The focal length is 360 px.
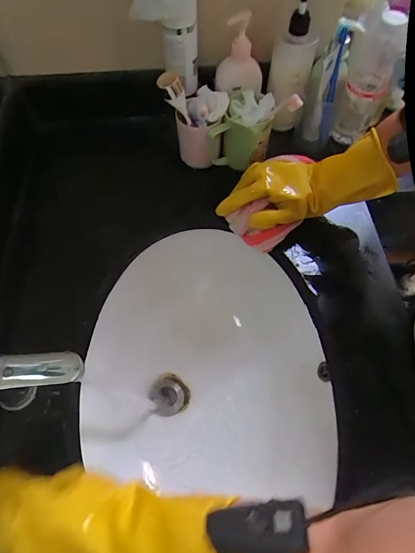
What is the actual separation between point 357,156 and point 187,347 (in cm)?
39.6

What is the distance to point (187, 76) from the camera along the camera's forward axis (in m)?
0.594

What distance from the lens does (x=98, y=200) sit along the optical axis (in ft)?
2.123

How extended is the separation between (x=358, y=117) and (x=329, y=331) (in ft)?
1.269

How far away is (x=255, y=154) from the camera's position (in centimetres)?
60.0

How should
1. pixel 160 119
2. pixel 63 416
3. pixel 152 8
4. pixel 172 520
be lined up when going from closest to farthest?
1. pixel 172 520
2. pixel 63 416
3. pixel 152 8
4. pixel 160 119

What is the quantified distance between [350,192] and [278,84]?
0.796 feet

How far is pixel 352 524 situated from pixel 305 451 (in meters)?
0.235

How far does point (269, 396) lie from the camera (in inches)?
21.86

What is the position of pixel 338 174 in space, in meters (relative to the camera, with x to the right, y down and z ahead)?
(0.183, -0.143, 0.497)

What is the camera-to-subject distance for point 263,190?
0.513 metres

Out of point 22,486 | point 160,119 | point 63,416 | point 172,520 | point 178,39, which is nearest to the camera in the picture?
point 172,520

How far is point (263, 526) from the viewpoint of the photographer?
0.246 meters

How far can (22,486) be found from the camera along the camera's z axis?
367 mm

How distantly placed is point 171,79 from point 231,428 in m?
0.525

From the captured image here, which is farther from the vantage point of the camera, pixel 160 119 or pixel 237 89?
pixel 160 119

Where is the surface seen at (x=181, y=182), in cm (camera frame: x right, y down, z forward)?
(-4.8, -17.7, 67.2)

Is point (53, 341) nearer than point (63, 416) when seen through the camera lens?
No

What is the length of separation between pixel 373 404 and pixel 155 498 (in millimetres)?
280

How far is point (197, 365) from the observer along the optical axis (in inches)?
24.30

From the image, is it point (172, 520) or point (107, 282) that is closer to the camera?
point (172, 520)

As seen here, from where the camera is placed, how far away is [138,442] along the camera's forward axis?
556 mm

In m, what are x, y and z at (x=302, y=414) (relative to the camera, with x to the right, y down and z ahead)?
(0.137, 0.200, 0.513)
